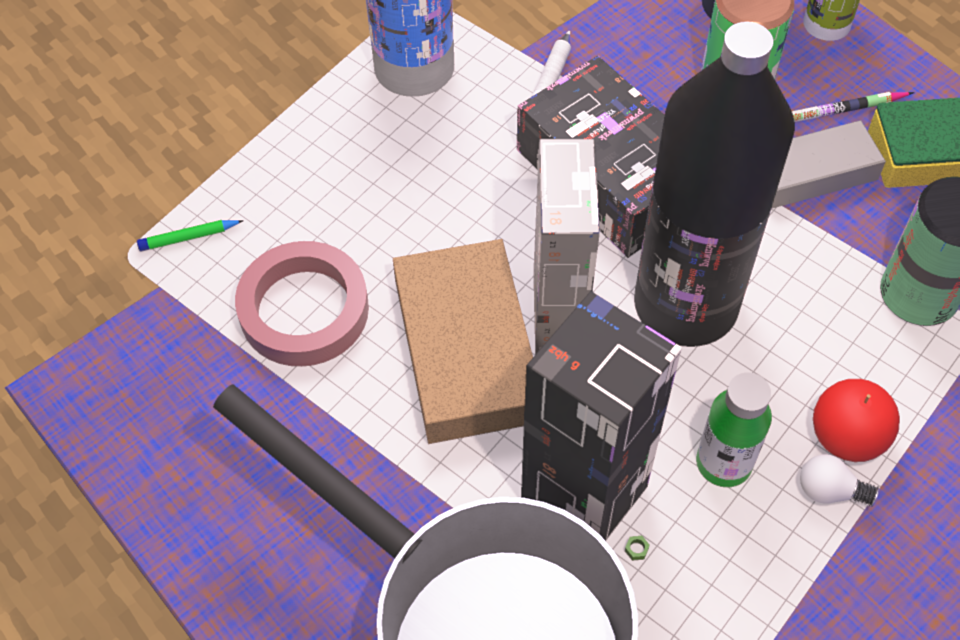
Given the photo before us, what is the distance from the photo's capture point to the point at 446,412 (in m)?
0.99

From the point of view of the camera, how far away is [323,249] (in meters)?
1.08

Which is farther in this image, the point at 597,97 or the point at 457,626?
the point at 597,97

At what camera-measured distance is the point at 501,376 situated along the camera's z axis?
39.59 inches

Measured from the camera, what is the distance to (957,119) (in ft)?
3.71

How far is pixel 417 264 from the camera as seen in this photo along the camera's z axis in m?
1.06

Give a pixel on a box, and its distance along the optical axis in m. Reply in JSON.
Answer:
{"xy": [595, 413], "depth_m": 0.792}

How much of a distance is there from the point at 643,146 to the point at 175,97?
1290 mm

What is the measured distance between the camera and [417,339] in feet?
3.36

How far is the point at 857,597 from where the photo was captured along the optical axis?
37.41 inches

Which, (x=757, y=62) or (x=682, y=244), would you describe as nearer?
(x=757, y=62)

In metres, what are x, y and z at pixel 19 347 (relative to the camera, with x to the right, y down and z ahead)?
(-0.685, 0.041, 1.933)

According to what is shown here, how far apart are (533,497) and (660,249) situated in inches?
8.19

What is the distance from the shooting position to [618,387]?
797 millimetres

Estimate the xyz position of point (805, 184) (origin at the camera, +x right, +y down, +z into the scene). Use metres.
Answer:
(0.279, -0.116, 1.112)

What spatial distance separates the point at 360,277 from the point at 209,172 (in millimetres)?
1102

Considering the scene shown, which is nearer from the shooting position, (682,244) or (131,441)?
(682,244)

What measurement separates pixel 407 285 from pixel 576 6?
4.442 feet
